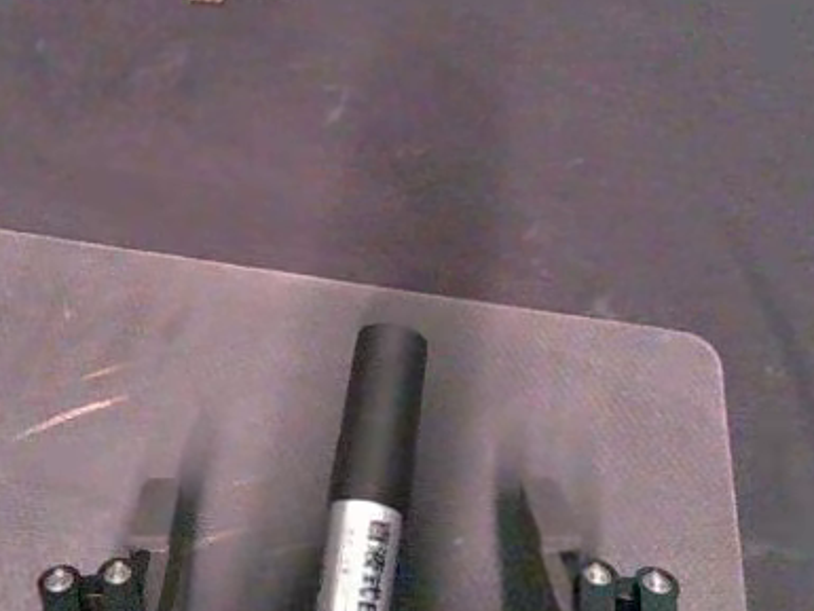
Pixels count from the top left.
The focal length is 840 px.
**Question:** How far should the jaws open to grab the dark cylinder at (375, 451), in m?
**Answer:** Around 0.017 m across.

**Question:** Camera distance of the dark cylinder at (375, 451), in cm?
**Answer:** Maybe 19.2 cm.

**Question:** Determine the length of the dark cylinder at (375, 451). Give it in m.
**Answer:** I'd guess 0.044 m.

